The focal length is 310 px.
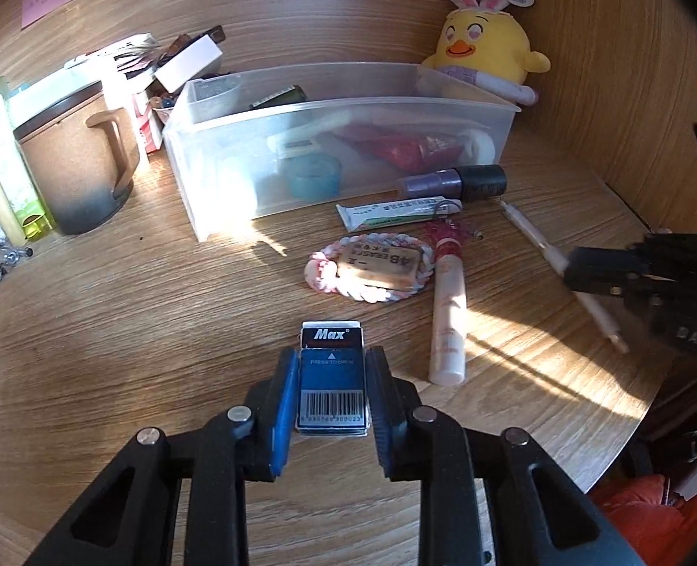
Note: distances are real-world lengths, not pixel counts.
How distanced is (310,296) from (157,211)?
0.152 meters

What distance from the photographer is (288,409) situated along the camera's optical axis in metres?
0.089

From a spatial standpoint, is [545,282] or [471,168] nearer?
[545,282]

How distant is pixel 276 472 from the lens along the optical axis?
2.56 inches

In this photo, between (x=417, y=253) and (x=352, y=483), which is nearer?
(x=352, y=483)

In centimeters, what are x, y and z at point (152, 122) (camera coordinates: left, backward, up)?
(20.6, -24.3, 17.1)

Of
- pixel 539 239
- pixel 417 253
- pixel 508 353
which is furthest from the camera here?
pixel 539 239

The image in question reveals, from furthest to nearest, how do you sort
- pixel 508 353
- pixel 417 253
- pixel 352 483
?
1. pixel 417 253
2. pixel 508 353
3. pixel 352 483

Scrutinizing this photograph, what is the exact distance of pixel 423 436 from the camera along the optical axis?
0.073 m

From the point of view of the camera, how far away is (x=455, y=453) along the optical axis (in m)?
0.063

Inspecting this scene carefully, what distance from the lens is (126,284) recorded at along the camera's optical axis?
0.505 ft

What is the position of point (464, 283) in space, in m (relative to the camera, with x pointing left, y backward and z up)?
(-0.060, -0.151, 0.000)

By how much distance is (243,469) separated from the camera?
0.205ft

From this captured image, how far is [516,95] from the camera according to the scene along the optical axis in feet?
0.924

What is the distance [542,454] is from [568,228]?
22.4cm

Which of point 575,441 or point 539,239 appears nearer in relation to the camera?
point 575,441

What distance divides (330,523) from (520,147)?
41.2 cm

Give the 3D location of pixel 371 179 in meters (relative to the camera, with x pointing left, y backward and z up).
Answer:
(-0.016, -0.204, 0.072)

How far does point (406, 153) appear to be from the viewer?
196 mm

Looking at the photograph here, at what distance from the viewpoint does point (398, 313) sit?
0.150 m

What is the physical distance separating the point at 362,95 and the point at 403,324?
0.885 feet

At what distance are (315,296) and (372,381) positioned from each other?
6.6 centimetres

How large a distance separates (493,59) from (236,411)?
433 millimetres
